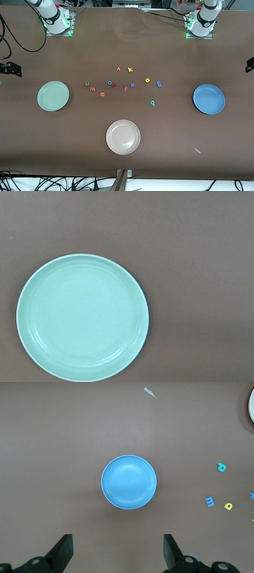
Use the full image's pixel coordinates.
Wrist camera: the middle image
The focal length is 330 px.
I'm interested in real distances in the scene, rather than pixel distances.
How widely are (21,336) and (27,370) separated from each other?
6.9 cm

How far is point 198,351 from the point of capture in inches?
21.04

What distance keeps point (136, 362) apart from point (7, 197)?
1.052ft

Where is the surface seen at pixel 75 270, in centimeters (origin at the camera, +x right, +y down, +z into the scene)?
(-7.9, -2.3, 50.2)

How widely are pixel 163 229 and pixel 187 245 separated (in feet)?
0.140

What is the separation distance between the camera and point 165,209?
503 mm

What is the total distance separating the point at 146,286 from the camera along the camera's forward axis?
517 mm

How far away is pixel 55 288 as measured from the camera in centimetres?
50.5

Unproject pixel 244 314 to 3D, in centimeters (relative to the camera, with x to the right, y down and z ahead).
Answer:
(18.5, 4.5, 53.0)

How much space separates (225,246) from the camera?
20.26 inches

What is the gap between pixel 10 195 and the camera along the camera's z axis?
490 mm

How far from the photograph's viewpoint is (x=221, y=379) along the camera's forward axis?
0.542 metres

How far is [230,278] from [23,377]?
1.205 ft

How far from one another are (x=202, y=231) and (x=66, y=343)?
10.66 inches

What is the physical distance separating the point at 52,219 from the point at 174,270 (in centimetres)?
19.8

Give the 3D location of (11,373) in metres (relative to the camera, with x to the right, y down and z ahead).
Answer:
(-0.191, 0.144, 0.526)

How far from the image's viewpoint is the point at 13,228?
1.629 ft

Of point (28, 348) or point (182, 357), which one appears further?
point (182, 357)

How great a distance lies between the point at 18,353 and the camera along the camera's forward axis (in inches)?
20.56
